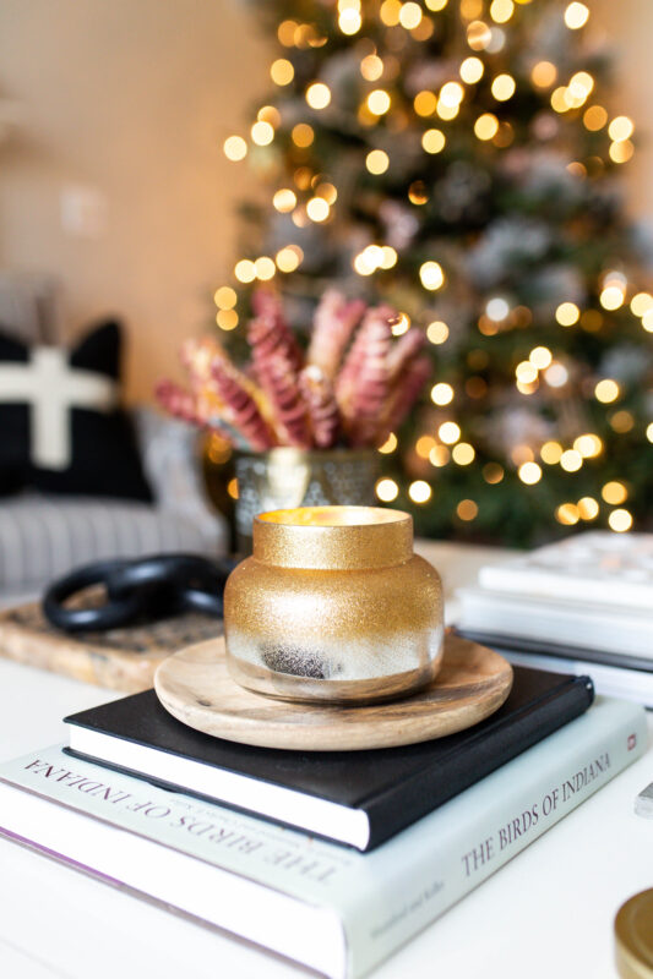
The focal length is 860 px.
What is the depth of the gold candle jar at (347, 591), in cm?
38.9
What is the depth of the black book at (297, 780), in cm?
36.6
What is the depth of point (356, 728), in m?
0.39
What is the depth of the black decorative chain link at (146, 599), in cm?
68.2
